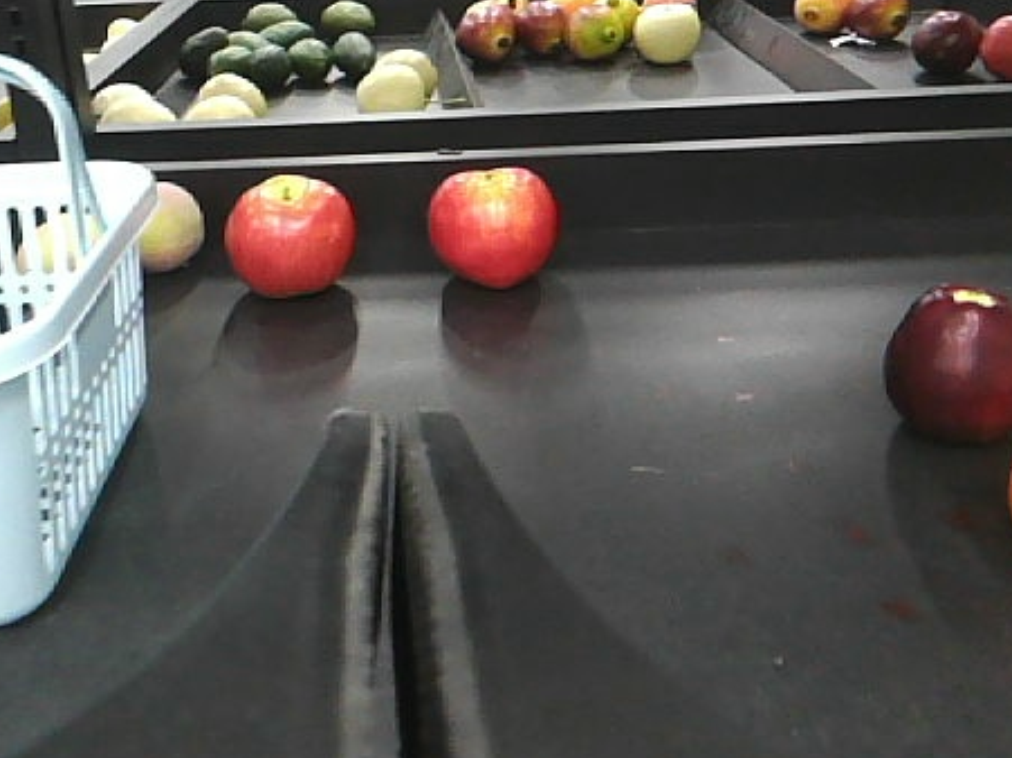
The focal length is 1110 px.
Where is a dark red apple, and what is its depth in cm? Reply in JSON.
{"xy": [961, 357], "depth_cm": 58.5}
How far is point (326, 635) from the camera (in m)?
0.075
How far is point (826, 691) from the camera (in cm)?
45.6
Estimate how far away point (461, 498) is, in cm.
9.6
